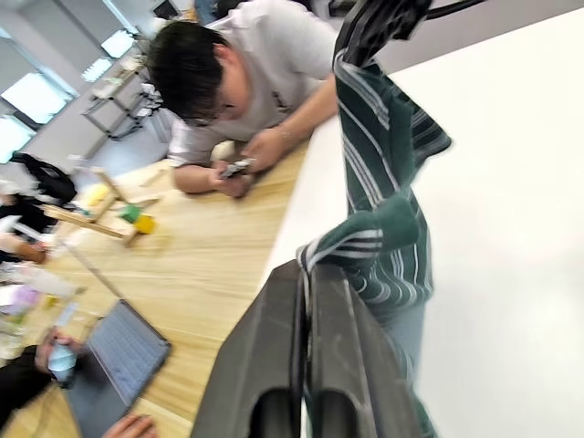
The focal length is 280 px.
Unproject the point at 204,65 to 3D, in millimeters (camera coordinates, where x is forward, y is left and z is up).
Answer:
(580, 196, 363)

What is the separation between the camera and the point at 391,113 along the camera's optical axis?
5.78 inches

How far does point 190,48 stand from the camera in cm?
56.3

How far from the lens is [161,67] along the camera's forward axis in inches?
22.17

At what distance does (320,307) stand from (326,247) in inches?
0.92

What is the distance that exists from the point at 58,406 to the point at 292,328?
0.88 metres

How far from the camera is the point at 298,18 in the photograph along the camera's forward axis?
68.0cm

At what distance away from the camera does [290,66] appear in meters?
0.74

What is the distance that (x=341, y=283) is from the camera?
0.07m

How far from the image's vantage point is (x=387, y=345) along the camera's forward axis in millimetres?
61

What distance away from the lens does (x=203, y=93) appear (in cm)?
59.9

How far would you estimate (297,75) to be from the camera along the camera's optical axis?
0.77m

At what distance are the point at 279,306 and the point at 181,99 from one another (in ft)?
2.18

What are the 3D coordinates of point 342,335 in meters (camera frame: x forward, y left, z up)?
(0.061, -0.010, -0.021)

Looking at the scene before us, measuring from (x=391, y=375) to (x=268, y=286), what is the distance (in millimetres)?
35

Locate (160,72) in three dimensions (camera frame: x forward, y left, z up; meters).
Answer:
(0.567, 0.284, 0.340)

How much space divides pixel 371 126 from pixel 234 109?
63.2 centimetres
